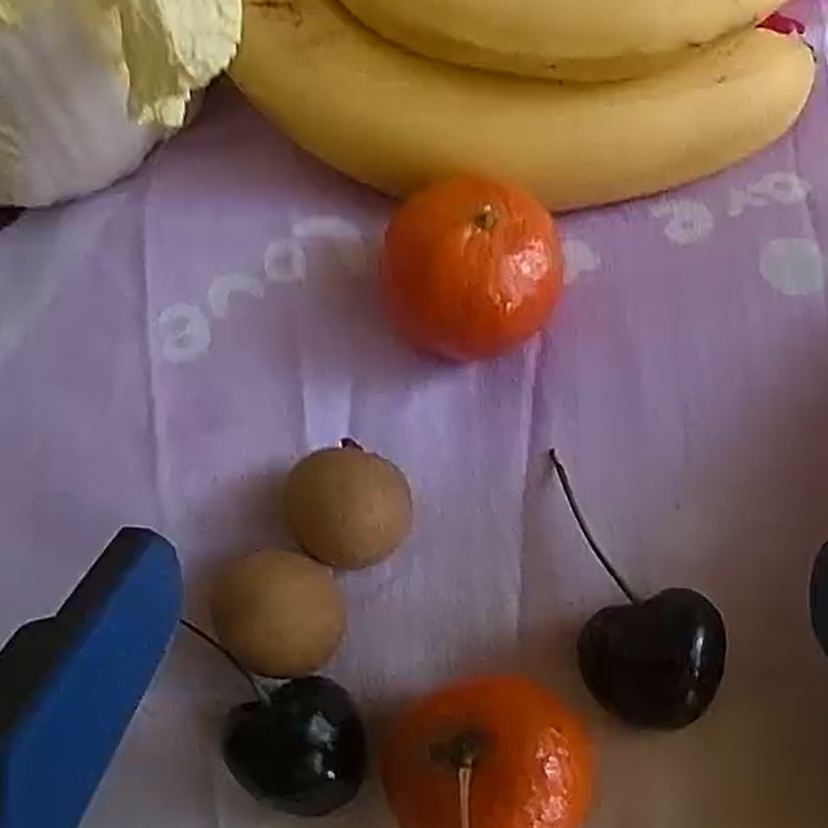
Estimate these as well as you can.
**I'm curious how wide the tangerine near (468, 269) is. Measure in cm.**
3.8 cm

**The tangerine near (468, 269) or the dark cherry near (295, 745): which one is nearer the camera?**
The dark cherry

